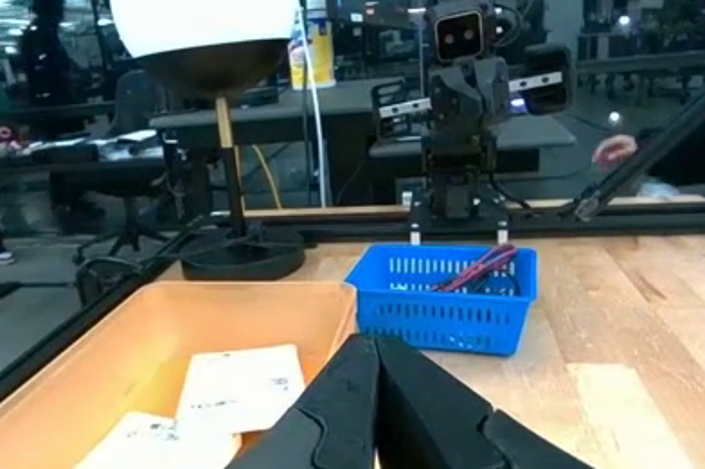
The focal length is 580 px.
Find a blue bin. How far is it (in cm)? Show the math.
Position in the image: (457, 320)
Edges: (358, 295), (530, 302)
Apparent span = √((530 - 358)² + (302 - 295)²) = 172 px
Real span ≈ 13.3 cm
Distance from the camera = focal length × real span / apparent span = 580 × 13.3 / 172 = 44.8 cm
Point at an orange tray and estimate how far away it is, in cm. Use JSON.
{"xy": [117, 372], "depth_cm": 45.0}
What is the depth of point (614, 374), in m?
0.430
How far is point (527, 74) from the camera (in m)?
0.555
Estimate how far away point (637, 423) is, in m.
0.374
